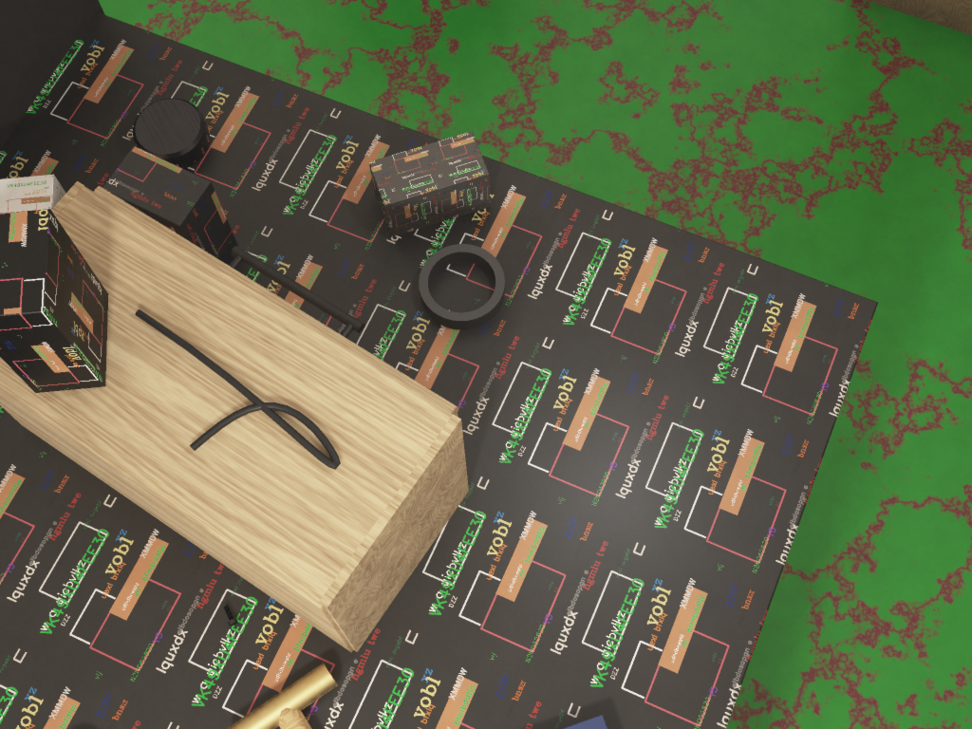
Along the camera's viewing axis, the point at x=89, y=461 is 120 cm out.
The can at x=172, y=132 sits 144 cm from the camera.
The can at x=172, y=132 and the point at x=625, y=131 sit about 108 cm from each other.
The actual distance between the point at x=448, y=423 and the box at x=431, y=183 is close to 37 cm.
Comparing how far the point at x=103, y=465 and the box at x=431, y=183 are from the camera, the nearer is the point at x=103, y=465.
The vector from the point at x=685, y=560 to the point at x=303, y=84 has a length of 143 cm.
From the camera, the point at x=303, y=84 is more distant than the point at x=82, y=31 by 82 cm.
